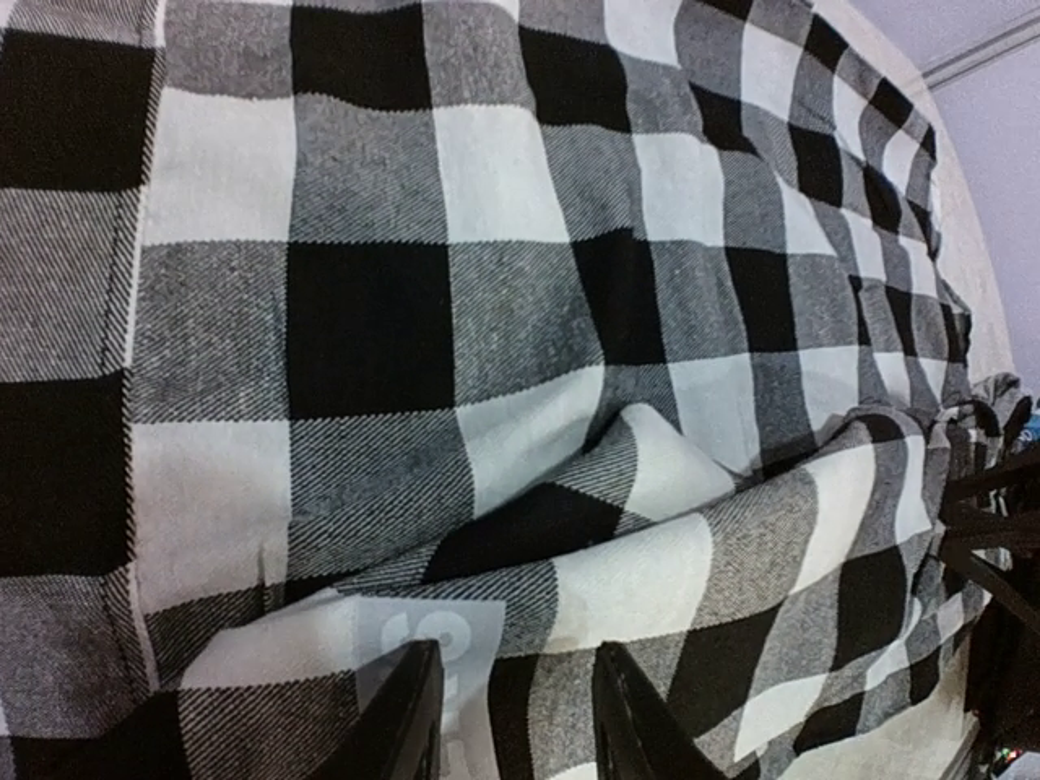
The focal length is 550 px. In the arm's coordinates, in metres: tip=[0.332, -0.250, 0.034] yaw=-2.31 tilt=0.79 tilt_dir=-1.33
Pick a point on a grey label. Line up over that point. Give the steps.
Grey label: pixel (426, 623)
Where the gripper would land: (502, 660)
Error right in the picture ≈ -0.015 m
Error up in the picture ≈ 0.009 m
Picture right, in the arm's axes = (cos(yaw), sin(yaw)) = (cos(-2.31), sin(-2.31)) = (-0.674, -0.739)
Picture up, in the arm's axes = (-sin(yaw), cos(yaw)) = (0.739, -0.674)
Move = error right × picture right + error up × picture up = -0.015 × (-0.674, -0.739) + 0.009 × (0.739, -0.674) = (0.017, 0.005) m
Target = tip + move = (0.332, -0.250) + (0.017, 0.005) = (0.349, -0.245) m
Distance to move = √(0.017² + 0.005²) = 0.018 m
Lined up before moving (within 0.02 m)? 0.018 < 0.02, so yes
